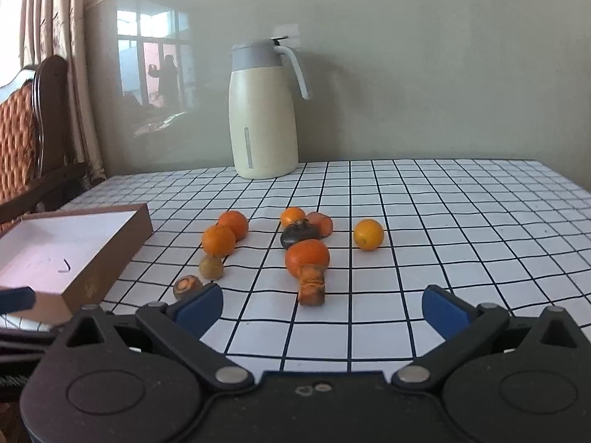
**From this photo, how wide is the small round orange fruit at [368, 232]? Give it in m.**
0.032 meters.

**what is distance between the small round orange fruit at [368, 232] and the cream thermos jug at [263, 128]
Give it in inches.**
12.8 inches.

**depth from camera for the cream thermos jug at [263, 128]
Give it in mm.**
545 millimeters.

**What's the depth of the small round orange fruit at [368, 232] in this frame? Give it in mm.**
325 millimeters.

